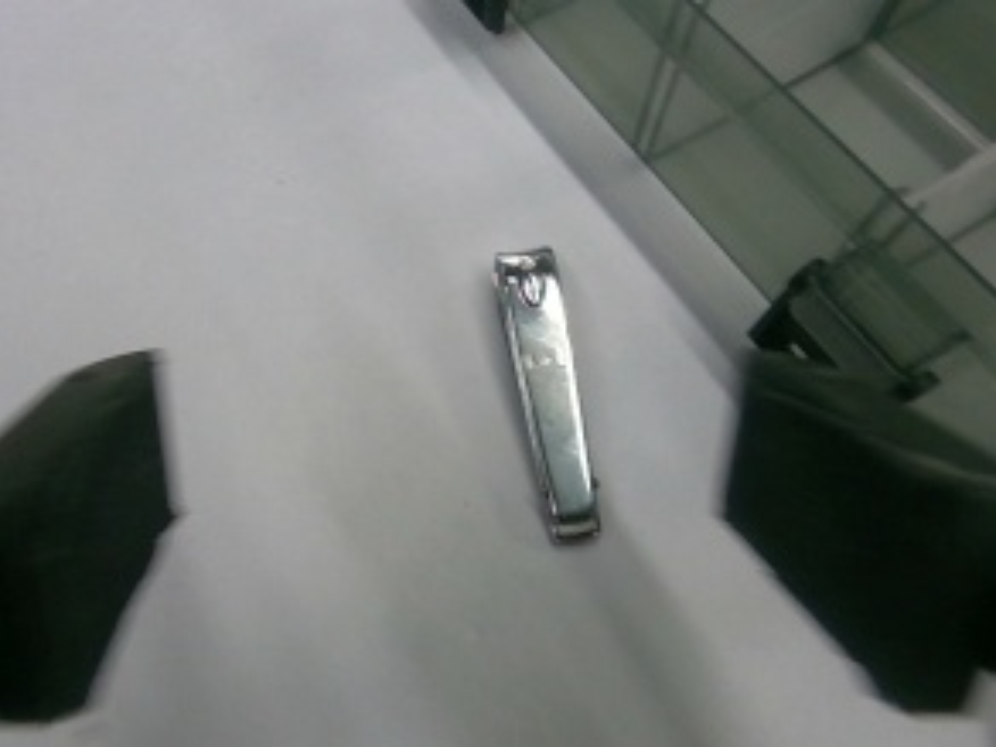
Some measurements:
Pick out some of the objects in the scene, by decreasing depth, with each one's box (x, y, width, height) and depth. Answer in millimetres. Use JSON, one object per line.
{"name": "silver nail clipper", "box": [495, 249, 105, 293], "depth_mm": 149}
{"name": "clear glass panel", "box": [648, 7, 239, 290], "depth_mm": 127}
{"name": "clear glass panel", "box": [822, 246, 143, 129], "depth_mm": 114}

